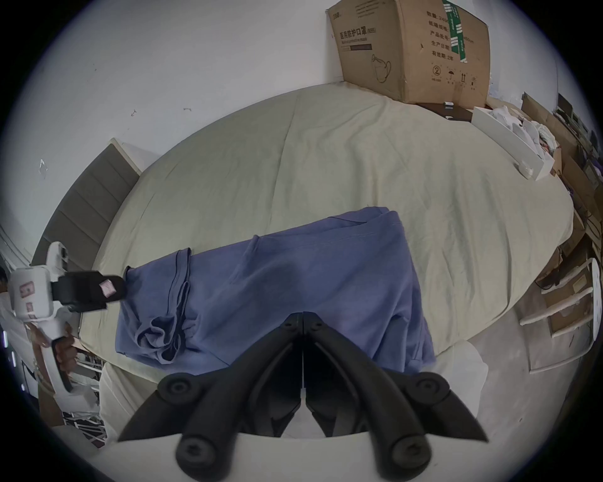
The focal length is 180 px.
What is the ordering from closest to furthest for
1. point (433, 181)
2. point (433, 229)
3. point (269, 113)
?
point (433, 229) < point (433, 181) < point (269, 113)

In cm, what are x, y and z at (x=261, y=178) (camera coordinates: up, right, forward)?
(11.6, -7.3, 30.9)

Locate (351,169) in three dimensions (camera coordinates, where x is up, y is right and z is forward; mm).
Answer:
(115, 81, 263)

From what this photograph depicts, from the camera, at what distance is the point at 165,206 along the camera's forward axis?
1.254 ft

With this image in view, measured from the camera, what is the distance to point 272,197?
27.2 cm

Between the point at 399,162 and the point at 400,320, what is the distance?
9.81 inches

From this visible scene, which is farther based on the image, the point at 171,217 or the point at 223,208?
the point at 171,217

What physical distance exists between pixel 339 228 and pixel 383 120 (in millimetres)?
360

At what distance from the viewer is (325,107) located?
46.8 cm

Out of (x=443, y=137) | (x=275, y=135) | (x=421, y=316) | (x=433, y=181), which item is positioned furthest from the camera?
(x=275, y=135)

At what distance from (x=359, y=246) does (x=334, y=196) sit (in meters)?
0.099

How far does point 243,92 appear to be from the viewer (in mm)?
740

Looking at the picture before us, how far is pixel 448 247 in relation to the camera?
161 mm

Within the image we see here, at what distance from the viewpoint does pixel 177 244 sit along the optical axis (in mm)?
281

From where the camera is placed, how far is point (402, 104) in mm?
403

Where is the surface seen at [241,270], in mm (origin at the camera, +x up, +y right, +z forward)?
(-32, -67, 189)

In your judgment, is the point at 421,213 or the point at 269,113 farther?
the point at 269,113

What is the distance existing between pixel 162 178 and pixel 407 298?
81.3cm

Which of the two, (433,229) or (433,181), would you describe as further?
(433,181)

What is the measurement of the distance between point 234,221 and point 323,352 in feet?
0.796

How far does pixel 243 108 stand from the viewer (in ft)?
2.615

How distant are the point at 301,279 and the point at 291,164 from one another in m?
0.222

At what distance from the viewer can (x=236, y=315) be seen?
0.166 metres
